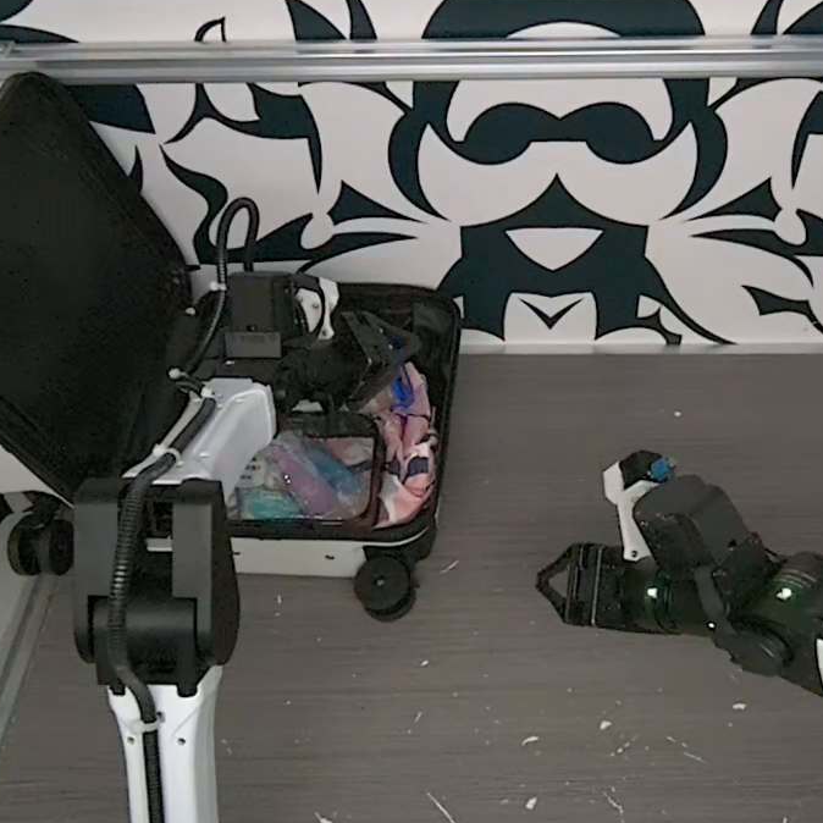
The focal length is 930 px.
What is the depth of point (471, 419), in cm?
119.8
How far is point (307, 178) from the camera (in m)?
1.09
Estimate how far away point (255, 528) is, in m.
0.96
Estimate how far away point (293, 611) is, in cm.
99.2
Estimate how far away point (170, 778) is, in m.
0.62
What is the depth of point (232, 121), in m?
1.03
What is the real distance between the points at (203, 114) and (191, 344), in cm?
26.8
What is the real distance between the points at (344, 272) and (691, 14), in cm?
51.5
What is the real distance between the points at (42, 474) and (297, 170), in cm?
45.1
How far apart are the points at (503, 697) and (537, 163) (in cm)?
60.5
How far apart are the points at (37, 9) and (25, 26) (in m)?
0.03
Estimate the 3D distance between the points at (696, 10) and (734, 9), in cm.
3.9
